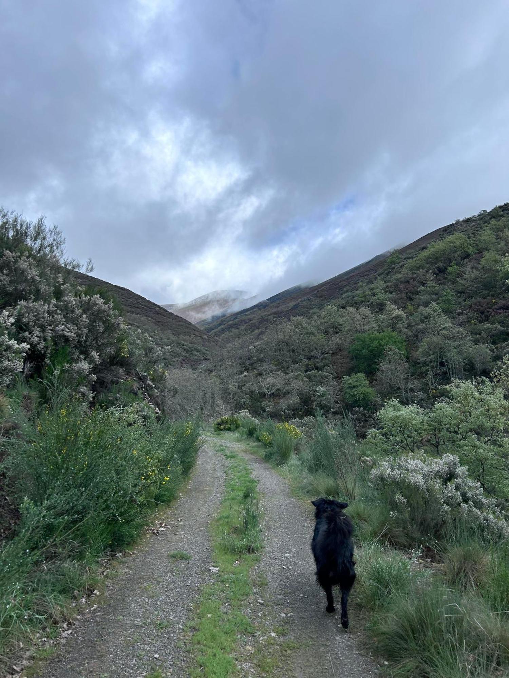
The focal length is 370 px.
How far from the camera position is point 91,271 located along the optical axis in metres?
11.1

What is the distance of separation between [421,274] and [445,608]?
48.0 metres

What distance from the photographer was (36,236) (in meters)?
9.62

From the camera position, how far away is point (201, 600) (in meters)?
3.57

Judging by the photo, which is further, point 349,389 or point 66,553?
point 349,389

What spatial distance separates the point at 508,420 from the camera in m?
8.20

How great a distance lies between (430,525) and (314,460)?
4286 mm

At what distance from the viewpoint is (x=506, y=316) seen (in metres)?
29.5

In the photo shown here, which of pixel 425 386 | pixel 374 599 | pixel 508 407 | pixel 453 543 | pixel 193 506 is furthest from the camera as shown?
pixel 425 386

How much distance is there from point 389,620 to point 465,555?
128 cm

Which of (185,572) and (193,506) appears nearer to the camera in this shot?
(185,572)

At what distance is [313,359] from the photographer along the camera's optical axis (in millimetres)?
37125

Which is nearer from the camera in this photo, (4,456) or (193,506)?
(4,456)

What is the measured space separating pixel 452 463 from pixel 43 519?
567 centimetres

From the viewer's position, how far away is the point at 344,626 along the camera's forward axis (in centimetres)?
318

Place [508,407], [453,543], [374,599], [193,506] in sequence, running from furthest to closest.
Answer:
[508,407] → [193,506] → [453,543] → [374,599]

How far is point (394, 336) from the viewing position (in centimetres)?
3180

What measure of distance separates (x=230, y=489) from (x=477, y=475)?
525cm

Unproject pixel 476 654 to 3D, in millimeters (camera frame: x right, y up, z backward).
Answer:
(1454, -2073, -2438)

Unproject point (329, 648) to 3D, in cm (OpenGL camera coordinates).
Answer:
(60, -247, -296)

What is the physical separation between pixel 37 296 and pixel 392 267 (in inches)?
2253

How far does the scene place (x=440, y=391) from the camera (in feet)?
79.8

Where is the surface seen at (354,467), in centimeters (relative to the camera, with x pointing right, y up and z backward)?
(196, -252, -727)
